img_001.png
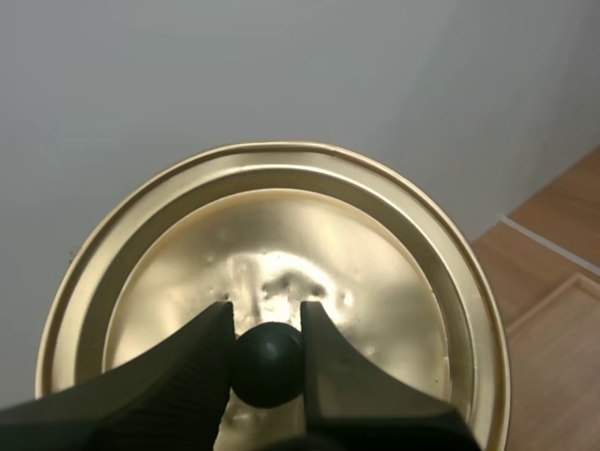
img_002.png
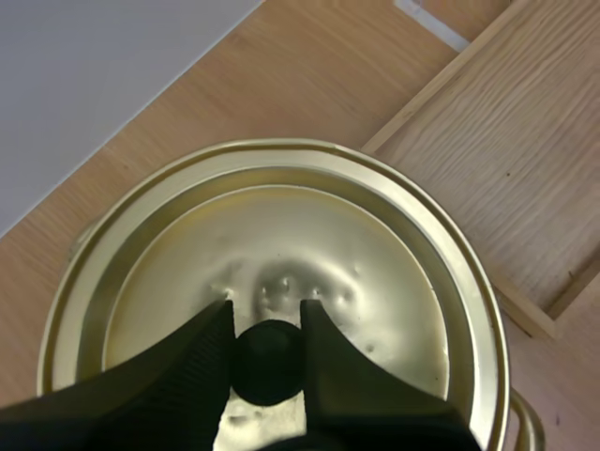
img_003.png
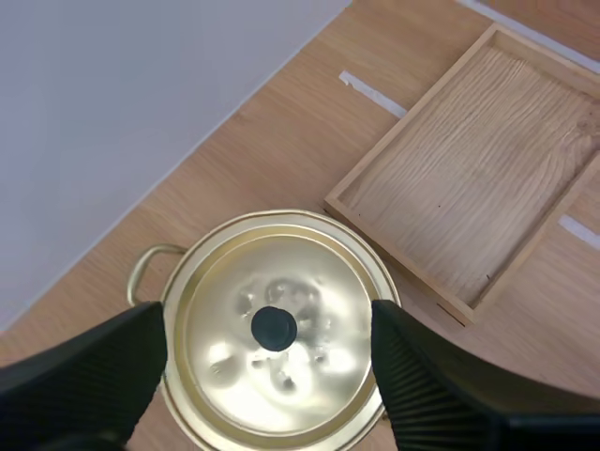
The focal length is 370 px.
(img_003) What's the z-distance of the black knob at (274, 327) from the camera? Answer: About 22.0 cm from the camera.
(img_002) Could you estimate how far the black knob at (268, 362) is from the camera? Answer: Its depth is about 11.6 cm.
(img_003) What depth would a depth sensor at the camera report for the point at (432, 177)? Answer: The camera is 33.7 cm from the point at (432, 177).
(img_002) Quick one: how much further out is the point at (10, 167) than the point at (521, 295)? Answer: It's 6.3 cm farther away.
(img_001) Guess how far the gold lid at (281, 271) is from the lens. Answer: Around 14.4 cm.
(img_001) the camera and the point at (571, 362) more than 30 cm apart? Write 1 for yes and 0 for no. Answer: 1
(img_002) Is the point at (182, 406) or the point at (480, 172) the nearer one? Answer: The point at (182, 406) is in front.
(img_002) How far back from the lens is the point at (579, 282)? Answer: Approximately 21.9 cm.
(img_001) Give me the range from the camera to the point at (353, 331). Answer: That's 13.9 cm.
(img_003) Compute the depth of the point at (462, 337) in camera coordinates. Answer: Depth: 30.1 cm.
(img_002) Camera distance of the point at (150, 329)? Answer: 15.3 cm.
